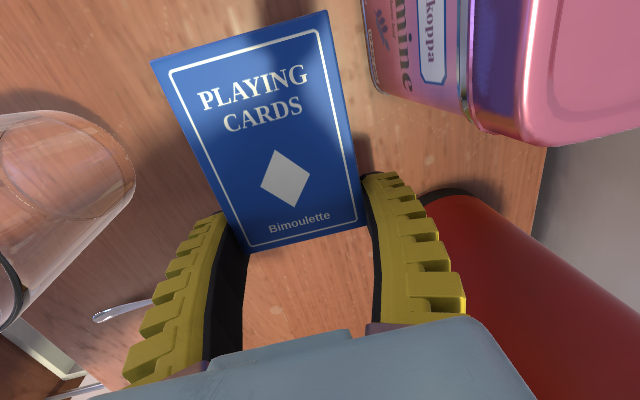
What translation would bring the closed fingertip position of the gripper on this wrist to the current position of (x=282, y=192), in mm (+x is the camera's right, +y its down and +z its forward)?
(-7, -13, -20)

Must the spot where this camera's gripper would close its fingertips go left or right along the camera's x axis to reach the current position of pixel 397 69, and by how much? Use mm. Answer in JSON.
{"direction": "right", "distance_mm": 44}

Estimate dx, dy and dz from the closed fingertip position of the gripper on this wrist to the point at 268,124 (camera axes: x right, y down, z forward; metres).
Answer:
(-0.011, -0.040, -0.035)

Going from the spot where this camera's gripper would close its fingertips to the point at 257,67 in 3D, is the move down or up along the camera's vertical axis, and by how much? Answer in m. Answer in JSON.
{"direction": "up", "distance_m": 0.058}

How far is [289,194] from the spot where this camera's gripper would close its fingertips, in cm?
2.4

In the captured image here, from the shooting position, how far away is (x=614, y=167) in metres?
0.166

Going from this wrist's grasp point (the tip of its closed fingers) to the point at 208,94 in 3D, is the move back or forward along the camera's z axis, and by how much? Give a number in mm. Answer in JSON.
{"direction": "back", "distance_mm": 41}

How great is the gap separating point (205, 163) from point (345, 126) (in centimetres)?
6.1

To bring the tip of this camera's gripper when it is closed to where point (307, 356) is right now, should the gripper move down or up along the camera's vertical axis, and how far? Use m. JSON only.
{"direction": "down", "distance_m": 0.018}

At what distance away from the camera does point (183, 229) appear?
0.632 feet

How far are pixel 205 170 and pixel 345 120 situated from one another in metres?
0.063

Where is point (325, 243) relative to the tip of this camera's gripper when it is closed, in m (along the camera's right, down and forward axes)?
(0.014, 0.026, 0.073)

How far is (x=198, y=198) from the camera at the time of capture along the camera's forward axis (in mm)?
182

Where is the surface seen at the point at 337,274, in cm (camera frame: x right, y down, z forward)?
(1.5, 6.6, 23.0)

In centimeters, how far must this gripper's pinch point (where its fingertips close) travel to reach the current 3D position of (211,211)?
8.4

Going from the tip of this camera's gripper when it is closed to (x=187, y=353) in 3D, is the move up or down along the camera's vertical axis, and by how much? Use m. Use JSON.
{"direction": "down", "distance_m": 0.029}

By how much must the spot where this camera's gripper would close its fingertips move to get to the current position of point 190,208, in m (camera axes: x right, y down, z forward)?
(-0.082, -0.004, 0.046)

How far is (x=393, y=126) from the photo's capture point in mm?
174

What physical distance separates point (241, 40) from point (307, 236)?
0.286ft

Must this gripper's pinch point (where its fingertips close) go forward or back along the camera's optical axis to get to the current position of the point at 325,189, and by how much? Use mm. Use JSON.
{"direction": "back", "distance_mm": 20}
